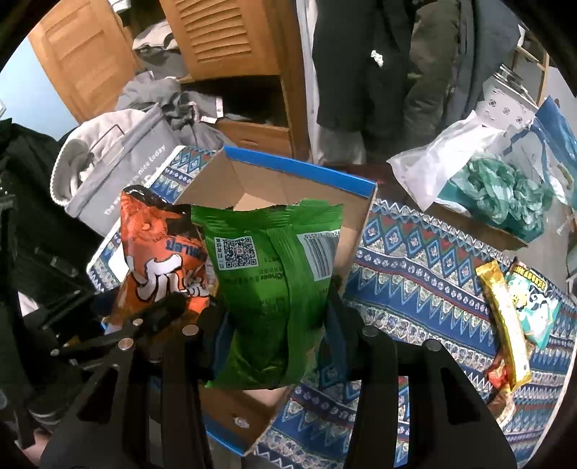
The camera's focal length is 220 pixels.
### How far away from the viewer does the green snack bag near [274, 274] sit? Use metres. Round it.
0.09 metres

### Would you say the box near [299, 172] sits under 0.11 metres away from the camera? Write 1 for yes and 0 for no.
0

